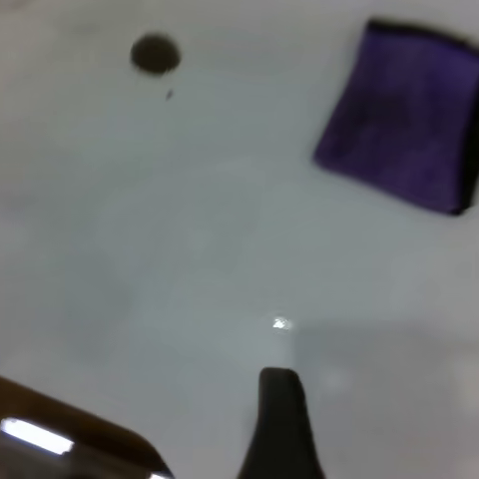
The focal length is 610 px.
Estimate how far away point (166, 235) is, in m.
0.447
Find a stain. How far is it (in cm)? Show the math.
Location: (155, 55)
Endpoints: (142, 71), (169, 38)
Apparent size = sqrt((169 - 142)^2 + (71 - 38)^2) = 43 px
Real size: about 3.4 cm
Depth = focal length * real size / apparent size = 610 * 3.4 / 43 = 48.2 cm
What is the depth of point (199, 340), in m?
0.429
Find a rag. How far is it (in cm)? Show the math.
Location: (408, 115)
Endpoints: (387, 192), (448, 35)
Apparent size = sqrt((448 - 387)^2 + (192 - 35)^2) = 168 px
Real size: about 12.3 cm
Depth = focal length * real size / apparent size = 610 * 12.3 / 168 = 44.7 cm
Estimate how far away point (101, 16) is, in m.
0.487
